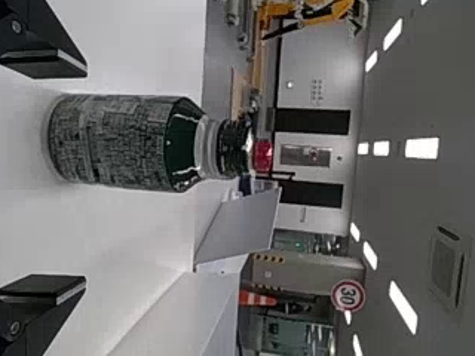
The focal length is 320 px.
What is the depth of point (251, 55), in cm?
549.7
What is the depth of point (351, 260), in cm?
827.1
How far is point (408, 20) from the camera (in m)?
6.151
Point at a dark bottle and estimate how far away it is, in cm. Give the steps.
Pixel: (134, 143)
Edges: (48, 135), (249, 150)
Span in the image = sqrt((249 - 48)^2 + (150 - 135)^2) = 202 px
Physical span ≈ 13.5 cm
Depth = focal length * physical span / span in the image = 320 * 13.5 / 202 = 21.4 cm
